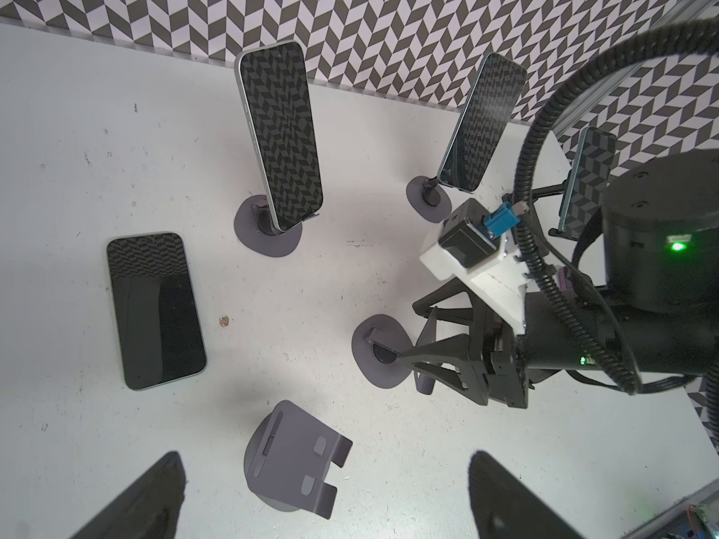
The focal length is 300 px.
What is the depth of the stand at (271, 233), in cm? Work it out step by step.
True size ~ 8.4 cm
Edge pixels: (239, 208), (293, 250)
Size in pixels = sqrt((293 - 239)**2 + (250 - 208)**2) = 68 px
Depth = focal length * true size / size in pixels = 300 * 8.4 / 68 = 37.1 cm
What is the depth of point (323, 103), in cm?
50.0
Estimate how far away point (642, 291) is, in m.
0.173
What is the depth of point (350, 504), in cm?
30.5
